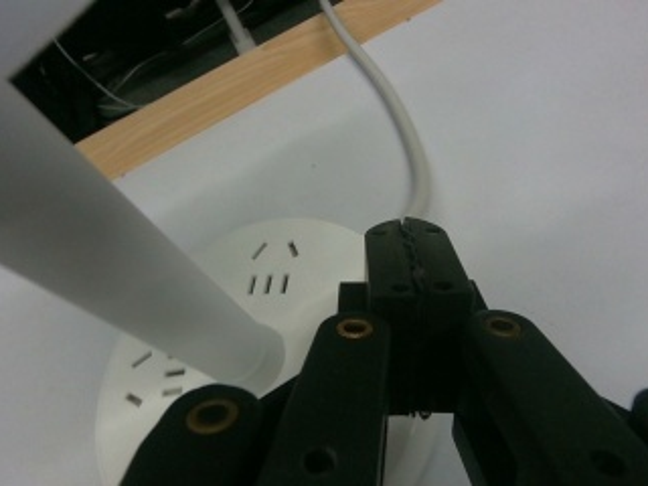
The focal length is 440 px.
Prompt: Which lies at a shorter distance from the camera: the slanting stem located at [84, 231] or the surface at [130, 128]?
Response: I'd say the slanting stem located at [84, 231].

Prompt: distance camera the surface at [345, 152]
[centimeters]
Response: The camera is 22.7 centimeters from the surface at [345, 152].

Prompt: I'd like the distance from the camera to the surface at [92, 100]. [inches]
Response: Roughly 56.4 inches from the viewpoint.

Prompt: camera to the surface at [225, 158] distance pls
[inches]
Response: Depth: 10.0 inches.

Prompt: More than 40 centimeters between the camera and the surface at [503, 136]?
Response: no

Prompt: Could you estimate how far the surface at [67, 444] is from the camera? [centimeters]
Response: That's 19.0 centimeters.

